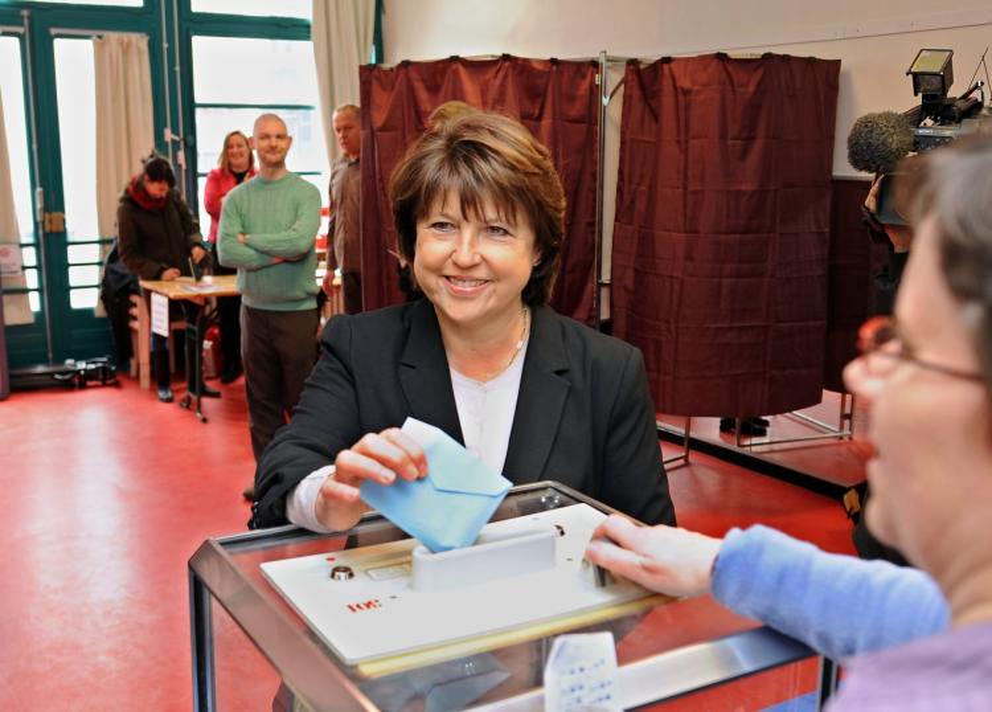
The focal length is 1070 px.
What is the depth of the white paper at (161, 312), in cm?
616.8
